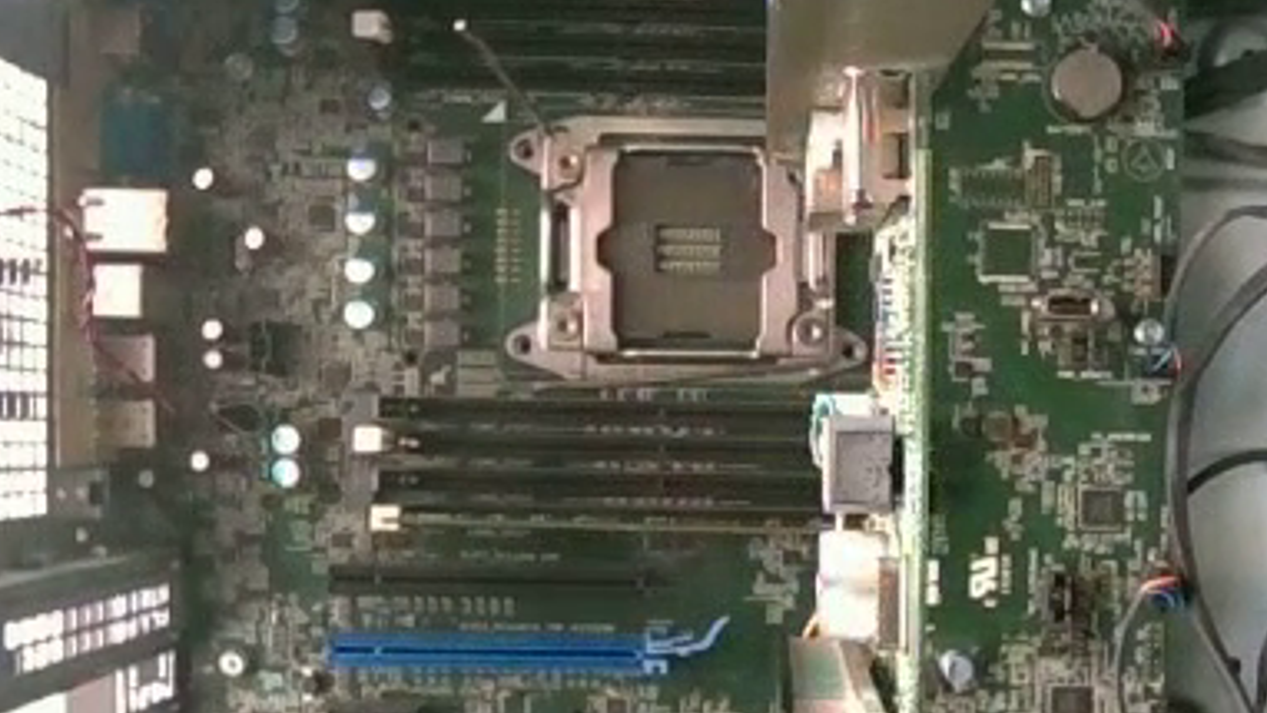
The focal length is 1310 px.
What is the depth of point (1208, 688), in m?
0.395
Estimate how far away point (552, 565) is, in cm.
37.4
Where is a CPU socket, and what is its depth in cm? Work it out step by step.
Position in the image: (681, 260)
Endpoints: (542, 250), (830, 250)
Apparent size = 830 − 542 = 288 px
Physical size ≈ 8.2 cm
Depth = focal length × physical size / apparent size = 1310 × 8.2 / 288 = 37.3 cm
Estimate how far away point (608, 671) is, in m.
0.378
